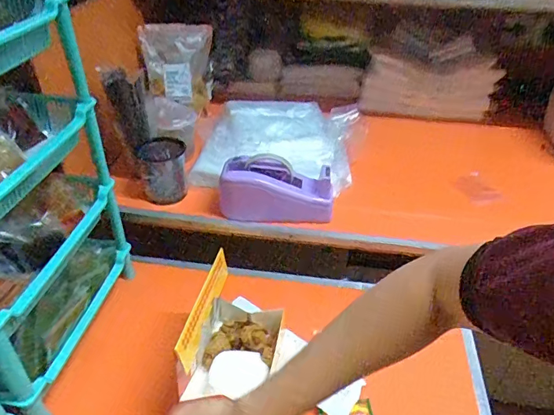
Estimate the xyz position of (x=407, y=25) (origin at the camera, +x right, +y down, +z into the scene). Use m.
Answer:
(0.289, -0.404, 0.990)

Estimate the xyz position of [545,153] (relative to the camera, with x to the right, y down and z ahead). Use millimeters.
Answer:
(550, -110, 914)

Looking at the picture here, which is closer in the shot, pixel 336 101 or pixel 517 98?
pixel 336 101

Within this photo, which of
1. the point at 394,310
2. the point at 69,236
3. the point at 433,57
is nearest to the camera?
the point at 394,310

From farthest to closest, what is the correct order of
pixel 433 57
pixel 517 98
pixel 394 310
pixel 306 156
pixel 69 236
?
pixel 517 98 > pixel 433 57 > pixel 306 156 > pixel 69 236 > pixel 394 310

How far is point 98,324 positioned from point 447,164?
2.803ft

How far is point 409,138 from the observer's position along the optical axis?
1128 mm

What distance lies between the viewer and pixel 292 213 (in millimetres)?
788

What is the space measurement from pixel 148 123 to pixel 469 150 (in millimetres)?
696

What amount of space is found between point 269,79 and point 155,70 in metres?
0.311

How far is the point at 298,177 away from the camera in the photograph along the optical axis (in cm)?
79.0

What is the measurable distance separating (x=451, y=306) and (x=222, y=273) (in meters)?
0.327

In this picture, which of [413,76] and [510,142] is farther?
[413,76]

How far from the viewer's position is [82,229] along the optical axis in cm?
62.7

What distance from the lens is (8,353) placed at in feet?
1.676

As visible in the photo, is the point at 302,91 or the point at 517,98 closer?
the point at 302,91

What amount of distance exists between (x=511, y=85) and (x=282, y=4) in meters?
0.674

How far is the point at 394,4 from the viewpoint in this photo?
86.4 centimetres

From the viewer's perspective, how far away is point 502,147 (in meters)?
0.933

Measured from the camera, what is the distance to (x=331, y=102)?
3.885ft

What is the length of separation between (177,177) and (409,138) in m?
0.619

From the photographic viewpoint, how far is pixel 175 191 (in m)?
0.820

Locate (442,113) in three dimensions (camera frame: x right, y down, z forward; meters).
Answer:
(0.451, -0.257, 1.216)
